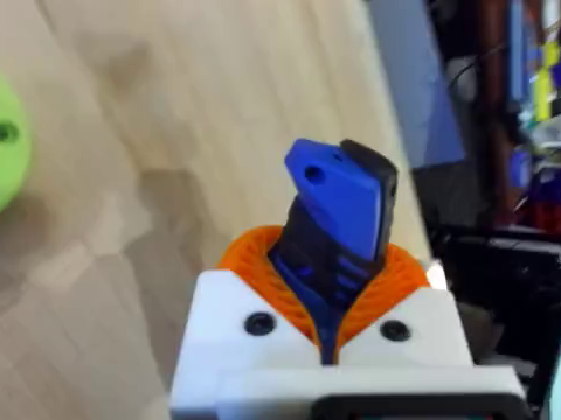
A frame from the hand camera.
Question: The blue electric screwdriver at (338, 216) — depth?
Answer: 15.9 centimetres

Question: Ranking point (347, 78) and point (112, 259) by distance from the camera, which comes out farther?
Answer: point (347, 78)

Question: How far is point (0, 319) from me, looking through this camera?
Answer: 20.7 centimetres

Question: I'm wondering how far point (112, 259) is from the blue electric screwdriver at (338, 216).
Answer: 14.4 centimetres

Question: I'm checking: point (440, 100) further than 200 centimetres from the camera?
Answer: no

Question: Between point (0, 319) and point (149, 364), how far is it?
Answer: 8.7 centimetres

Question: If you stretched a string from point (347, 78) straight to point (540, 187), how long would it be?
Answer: 360.0 centimetres

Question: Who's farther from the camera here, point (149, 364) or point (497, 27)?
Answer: point (497, 27)

